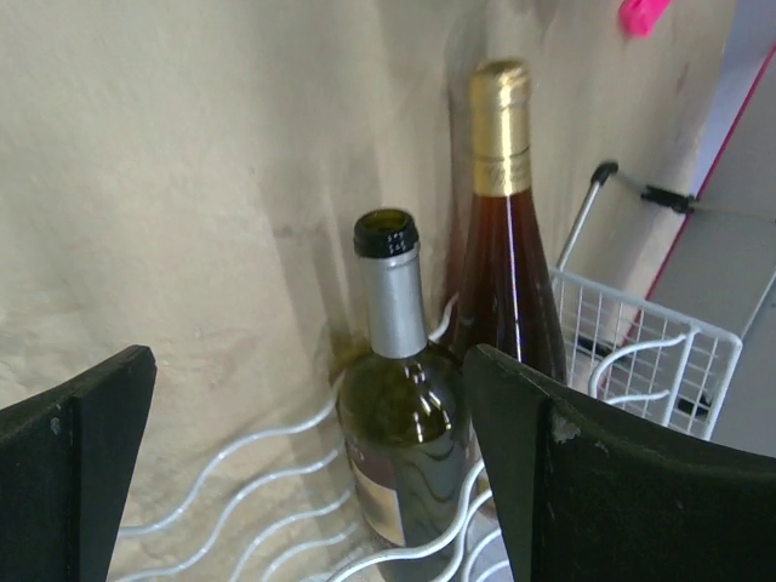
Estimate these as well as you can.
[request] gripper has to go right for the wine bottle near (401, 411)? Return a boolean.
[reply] True
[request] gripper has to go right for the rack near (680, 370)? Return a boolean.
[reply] True
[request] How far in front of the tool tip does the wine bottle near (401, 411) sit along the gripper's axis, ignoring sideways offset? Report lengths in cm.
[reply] Something like 4.0 centimeters.
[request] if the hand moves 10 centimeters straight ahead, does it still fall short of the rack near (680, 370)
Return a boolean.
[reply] False
